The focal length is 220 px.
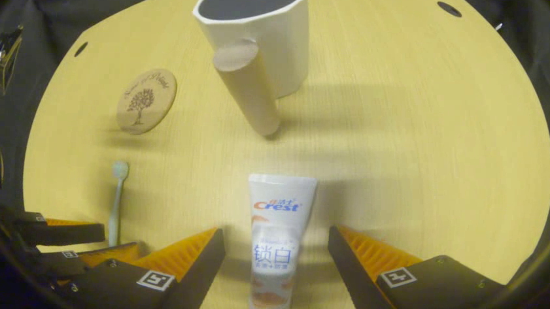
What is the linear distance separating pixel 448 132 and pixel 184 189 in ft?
0.816

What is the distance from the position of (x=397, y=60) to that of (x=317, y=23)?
10.5 centimetres

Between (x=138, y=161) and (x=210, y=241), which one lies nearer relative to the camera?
(x=210, y=241)

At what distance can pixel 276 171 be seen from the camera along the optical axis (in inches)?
6.46

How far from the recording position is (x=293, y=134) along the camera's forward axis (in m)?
0.169

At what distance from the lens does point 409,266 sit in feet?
0.234

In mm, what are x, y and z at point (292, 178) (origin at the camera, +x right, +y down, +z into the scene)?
(12, 19, 144)

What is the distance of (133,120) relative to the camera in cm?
19.5

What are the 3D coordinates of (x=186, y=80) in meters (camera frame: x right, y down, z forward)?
(-0.097, -0.090, 0.202)

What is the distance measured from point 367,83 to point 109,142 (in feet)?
0.969

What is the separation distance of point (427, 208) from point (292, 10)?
0.190m

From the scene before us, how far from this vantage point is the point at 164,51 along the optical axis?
0.223 metres

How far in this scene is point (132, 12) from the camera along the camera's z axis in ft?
0.982

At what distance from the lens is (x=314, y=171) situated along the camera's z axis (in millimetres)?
160

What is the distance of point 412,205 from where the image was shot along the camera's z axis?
0.140m

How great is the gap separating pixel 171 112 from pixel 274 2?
6.06 inches

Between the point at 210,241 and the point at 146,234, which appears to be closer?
the point at 210,241

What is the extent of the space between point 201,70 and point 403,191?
23.5 centimetres

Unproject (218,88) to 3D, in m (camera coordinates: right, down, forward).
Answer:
(-0.056, -0.073, 0.193)

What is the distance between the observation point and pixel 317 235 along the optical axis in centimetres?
14.7
